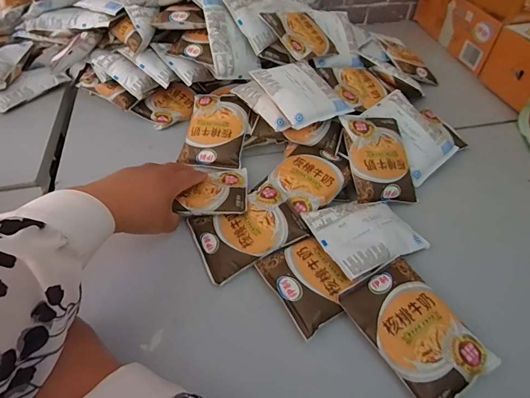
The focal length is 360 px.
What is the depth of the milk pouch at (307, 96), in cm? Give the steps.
Endpoints: (249, 72), (353, 110)
Actual size: about 15.6 cm
Size in pixels = sqrt((353 - 249)^2 + (110 - 72)^2) = 111 px
Depth = focal length * actual size / size in pixels = 360 * 15.6 / 111 = 50.6 cm
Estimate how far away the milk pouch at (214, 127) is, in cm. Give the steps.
Endpoints: (228, 94), (207, 167)
Actual size: about 11.5 cm
Size in pixels = sqrt((228 - 207)^2 + (167 - 94)^2) = 76 px
Depth = focal length * actual size / size in pixels = 360 * 11.5 / 76 = 54.5 cm
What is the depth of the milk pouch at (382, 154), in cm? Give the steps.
Endpoints: (369, 117), (387, 201)
Actual size: about 11.6 cm
Size in pixels = sqrt((387 - 369)^2 + (201 - 117)^2) = 86 px
Depth = focal length * actual size / size in pixels = 360 * 11.6 / 86 = 48.6 cm
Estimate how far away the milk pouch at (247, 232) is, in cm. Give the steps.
Endpoints: (201, 257), (292, 205)
Actual size: about 12.9 cm
Size in pixels = sqrt((292 - 201)^2 + (257 - 205)^2) = 105 px
Depth = focal length * actual size / size in pixels = 360 * 12.9 / 105 = 44.2 cm
